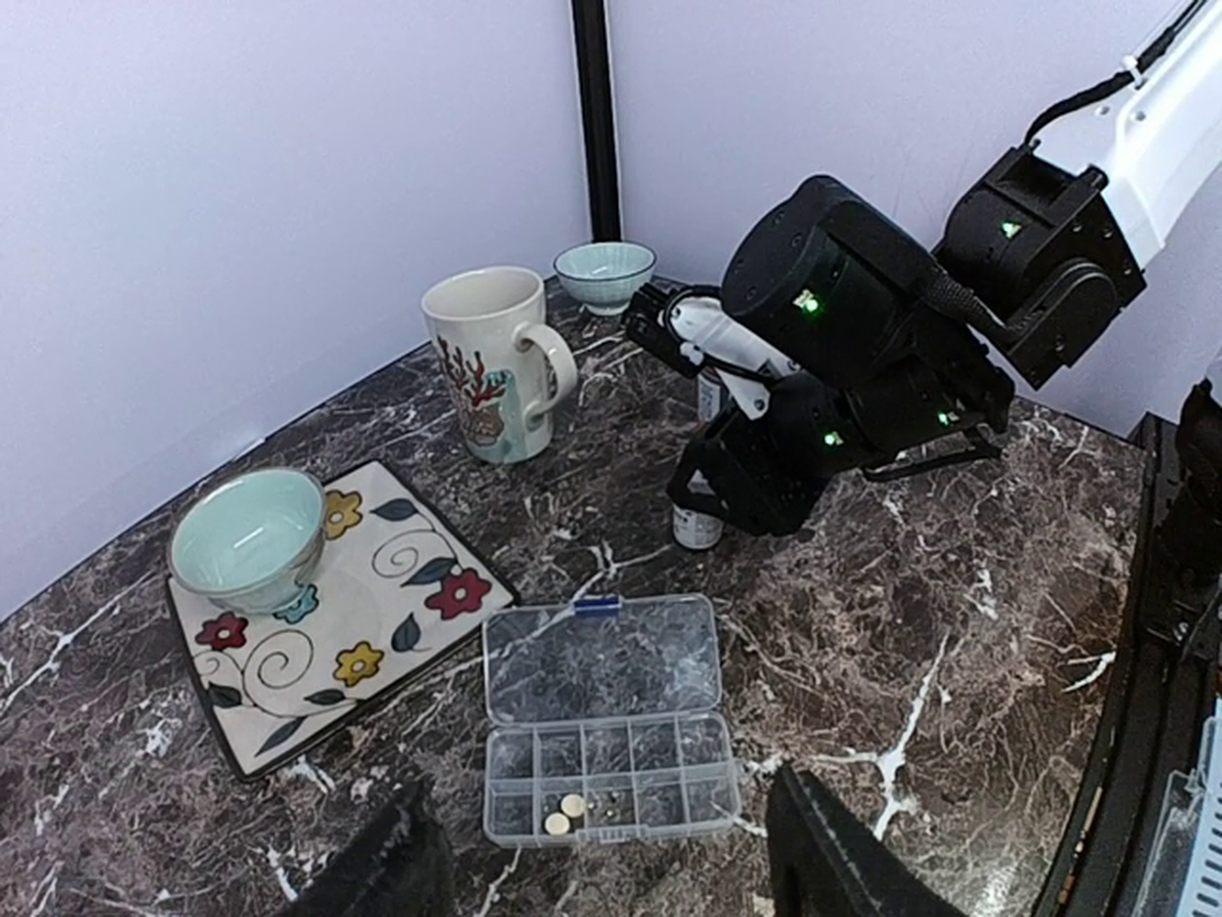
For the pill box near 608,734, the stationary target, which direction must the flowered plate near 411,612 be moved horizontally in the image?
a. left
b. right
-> b.
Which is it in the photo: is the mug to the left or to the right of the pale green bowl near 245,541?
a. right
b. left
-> a.
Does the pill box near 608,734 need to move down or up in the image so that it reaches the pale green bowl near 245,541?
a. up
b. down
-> a.
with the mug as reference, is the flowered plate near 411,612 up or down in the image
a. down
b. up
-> a.
